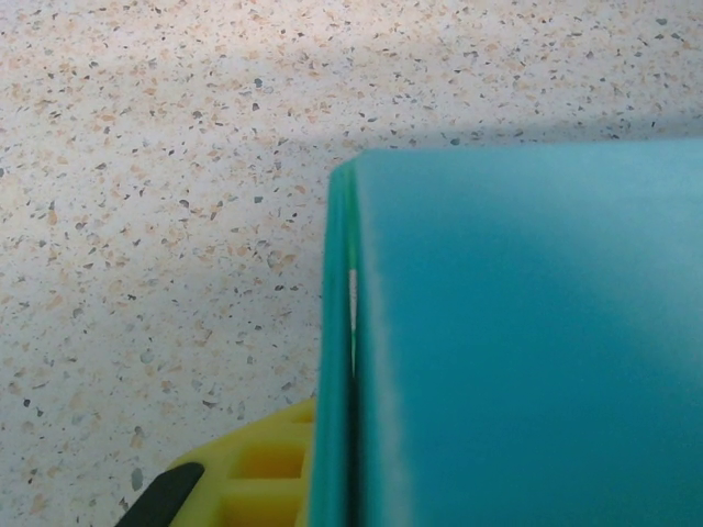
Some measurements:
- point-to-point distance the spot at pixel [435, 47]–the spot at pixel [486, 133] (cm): 4.5
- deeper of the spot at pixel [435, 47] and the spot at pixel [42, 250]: spot at pixel [435, 47]
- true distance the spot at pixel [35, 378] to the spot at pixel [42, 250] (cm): 4.2
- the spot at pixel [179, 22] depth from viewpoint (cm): 17.9
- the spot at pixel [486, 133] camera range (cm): 15.8
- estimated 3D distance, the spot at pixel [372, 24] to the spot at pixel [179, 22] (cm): 8.2
